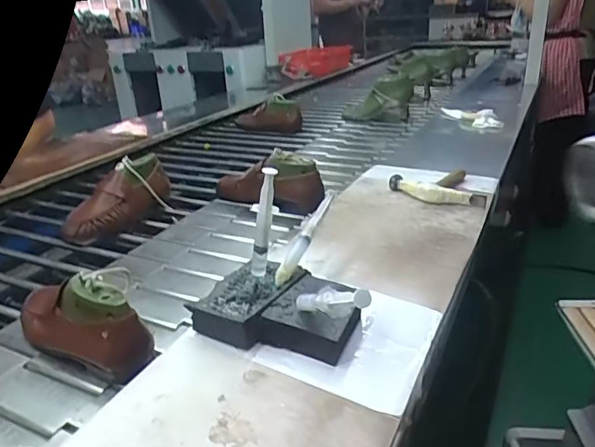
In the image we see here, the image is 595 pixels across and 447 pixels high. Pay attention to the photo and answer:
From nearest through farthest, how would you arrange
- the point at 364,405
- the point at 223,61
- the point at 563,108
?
the point at 364,405, the point at 563,108, the point at 223,61

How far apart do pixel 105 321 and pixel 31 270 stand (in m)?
0.365

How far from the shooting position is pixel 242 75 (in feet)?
7.956

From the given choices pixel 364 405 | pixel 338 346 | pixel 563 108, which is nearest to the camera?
pixel 364 405

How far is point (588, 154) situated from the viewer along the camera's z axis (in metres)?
2.483

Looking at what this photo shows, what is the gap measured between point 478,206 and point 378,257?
0.846 ft

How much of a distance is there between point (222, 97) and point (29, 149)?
124.7 cm

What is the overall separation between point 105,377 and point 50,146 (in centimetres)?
102.3

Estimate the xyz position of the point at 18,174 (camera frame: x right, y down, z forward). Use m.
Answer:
(-0.680, -0.119, 1.246)

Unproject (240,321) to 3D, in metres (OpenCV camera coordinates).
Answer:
(-0.058, 0.099, 0.517)

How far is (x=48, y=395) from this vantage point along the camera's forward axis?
0.562 meters

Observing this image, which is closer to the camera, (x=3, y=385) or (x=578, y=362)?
(x=3, y=385)

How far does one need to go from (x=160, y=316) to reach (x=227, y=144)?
3.029 feet

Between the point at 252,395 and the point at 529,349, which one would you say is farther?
the point at 529,349

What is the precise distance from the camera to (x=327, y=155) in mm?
1376

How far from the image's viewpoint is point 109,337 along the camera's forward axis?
1.820ft

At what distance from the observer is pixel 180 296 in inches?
29.25

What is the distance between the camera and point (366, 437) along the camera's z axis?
41.7 centimetres

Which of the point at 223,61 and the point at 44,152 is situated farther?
the point at 223,61

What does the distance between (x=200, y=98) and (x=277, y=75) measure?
40.0 centimetres

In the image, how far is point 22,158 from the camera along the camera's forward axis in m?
1.323

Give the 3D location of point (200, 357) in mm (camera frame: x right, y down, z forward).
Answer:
(-100, 138, 525)

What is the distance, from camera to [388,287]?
0.611 meters
